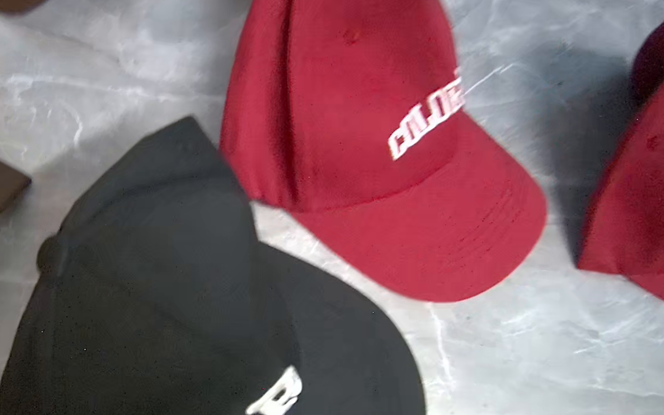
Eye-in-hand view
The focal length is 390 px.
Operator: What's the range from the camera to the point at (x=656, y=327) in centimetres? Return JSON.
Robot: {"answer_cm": 35.1}
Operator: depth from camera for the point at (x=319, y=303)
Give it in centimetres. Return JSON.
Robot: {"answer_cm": 24.7}
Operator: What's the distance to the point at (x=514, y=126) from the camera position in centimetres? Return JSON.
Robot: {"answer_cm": 38.0}
